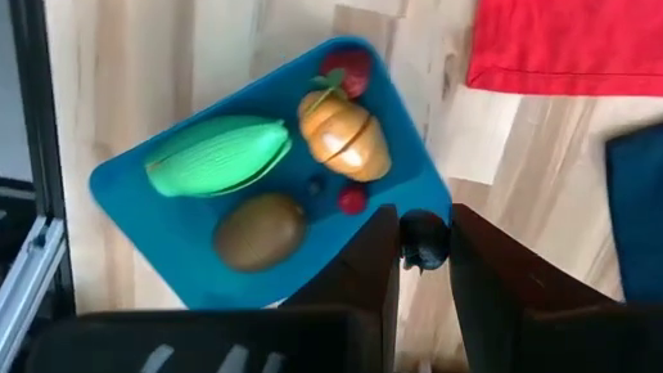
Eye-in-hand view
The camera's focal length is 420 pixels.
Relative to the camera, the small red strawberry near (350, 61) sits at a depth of 25.0 cm.
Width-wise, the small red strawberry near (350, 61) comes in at 2.8 cm.
